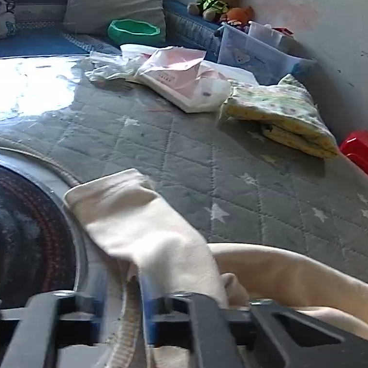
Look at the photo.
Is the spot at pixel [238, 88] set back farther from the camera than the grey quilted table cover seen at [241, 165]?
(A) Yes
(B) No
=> A
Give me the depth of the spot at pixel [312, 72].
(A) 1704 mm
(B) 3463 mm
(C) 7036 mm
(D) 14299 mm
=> A
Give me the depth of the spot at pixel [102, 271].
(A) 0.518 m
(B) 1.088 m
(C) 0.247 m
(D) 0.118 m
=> C
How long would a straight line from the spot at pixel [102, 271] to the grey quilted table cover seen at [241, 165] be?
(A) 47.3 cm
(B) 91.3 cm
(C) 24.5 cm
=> C
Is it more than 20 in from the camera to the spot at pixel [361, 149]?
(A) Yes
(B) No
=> A
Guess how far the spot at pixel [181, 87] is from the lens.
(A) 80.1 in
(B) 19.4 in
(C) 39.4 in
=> B
